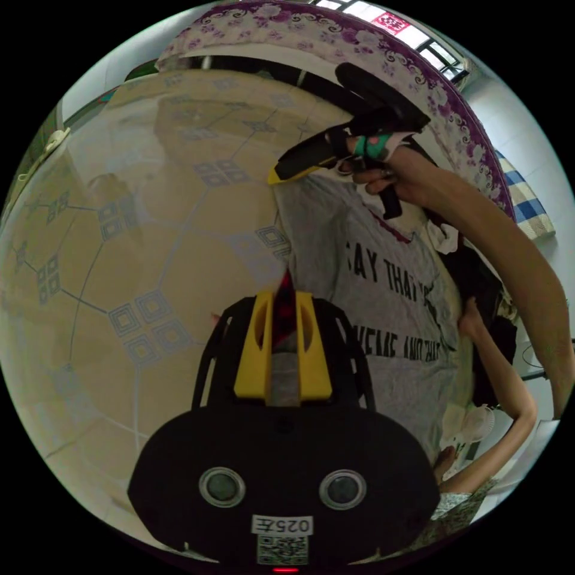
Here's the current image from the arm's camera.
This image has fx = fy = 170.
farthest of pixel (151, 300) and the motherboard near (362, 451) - not in this picture
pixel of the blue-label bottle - no blue-label bottle visible
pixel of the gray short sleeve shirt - (389, 311)
